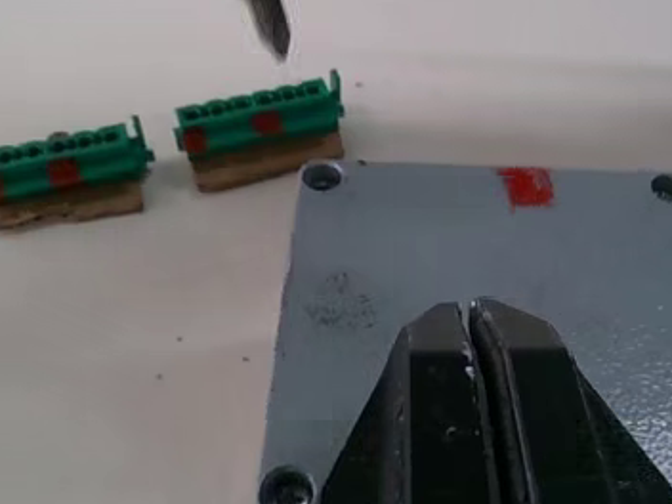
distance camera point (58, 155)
~21.3 cm.

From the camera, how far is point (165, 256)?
~21.2 cm.

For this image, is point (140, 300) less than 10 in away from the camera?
Yes.

